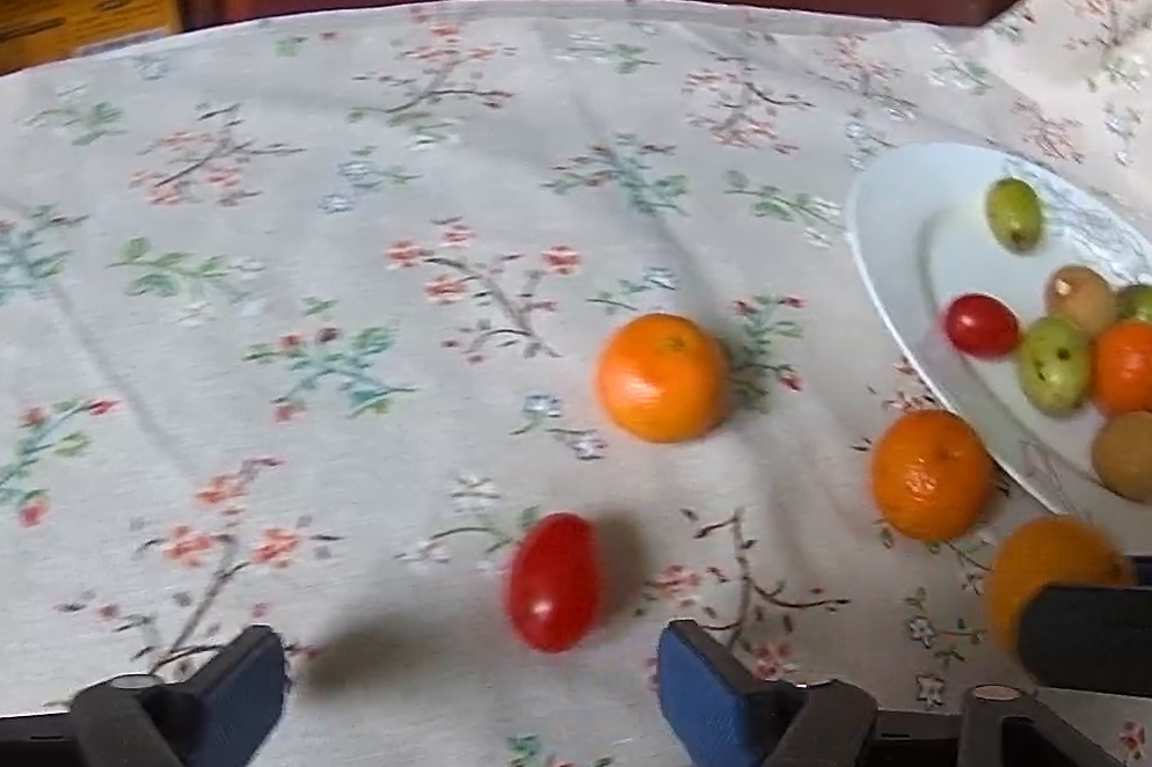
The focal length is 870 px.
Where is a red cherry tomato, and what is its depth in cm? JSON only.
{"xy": [555, 591], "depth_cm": 17.2}
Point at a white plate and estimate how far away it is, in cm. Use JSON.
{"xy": [923, 246], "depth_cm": 27.2}
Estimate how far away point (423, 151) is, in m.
0.28
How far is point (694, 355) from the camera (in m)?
0.20
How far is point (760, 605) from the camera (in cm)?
19.1
